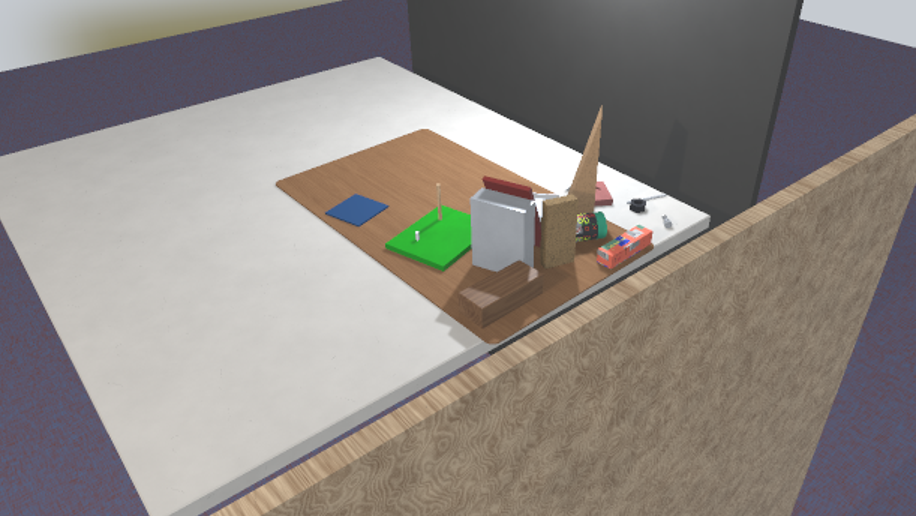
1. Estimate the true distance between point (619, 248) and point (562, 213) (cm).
11.5
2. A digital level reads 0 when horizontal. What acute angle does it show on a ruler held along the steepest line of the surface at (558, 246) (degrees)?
90
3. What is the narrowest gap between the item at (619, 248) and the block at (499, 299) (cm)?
12.0
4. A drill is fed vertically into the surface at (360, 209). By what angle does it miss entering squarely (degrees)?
0
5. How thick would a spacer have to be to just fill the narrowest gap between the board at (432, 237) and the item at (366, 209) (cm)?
8.2
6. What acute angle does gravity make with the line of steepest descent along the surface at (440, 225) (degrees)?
89
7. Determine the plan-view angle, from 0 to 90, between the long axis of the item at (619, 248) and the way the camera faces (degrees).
51
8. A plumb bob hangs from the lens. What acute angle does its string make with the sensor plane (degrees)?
35
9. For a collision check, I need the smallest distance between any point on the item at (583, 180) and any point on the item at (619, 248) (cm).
7.9
